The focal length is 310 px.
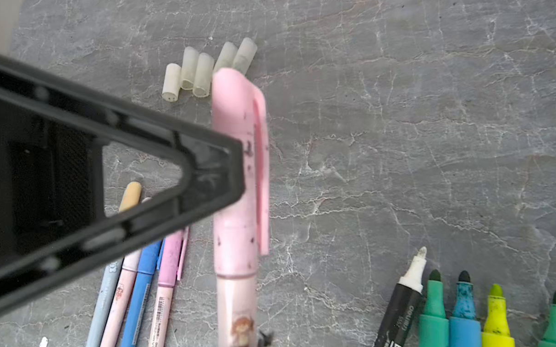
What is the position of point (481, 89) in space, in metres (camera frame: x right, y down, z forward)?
(0.141, -0.055, 0.247)

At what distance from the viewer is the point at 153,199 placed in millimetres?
77

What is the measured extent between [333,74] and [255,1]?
11.8 centimetres

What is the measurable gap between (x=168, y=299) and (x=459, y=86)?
258 mm

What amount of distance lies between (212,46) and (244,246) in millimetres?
272

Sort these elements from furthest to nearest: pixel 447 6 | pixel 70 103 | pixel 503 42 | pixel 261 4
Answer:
pixel 261 4, pixel 447 6, pixel 503 42, pixel 70 103

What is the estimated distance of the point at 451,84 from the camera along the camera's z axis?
25.2cm

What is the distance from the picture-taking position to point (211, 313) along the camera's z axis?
0.218 meters

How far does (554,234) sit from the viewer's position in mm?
206

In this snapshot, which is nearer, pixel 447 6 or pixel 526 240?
pixel 526 240

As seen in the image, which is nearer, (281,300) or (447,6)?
(281,300)

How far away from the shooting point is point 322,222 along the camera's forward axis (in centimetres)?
23.0

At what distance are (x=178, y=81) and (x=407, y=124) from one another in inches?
7.81

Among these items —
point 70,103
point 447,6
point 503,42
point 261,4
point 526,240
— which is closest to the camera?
point 70,103

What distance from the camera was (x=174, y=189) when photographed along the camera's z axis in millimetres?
79

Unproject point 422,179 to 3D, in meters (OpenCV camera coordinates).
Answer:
(0.097, 0.005, 0.230)

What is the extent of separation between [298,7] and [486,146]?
0.629 feet

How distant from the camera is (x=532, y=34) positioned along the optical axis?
0.255 m

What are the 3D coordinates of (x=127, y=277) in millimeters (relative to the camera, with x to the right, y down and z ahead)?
(-119, 77, 227)

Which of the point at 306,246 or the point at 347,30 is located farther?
the point at 347,30

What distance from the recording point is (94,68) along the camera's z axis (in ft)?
1.105

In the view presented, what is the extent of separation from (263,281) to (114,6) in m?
0.354

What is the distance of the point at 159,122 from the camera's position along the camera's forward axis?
77mm
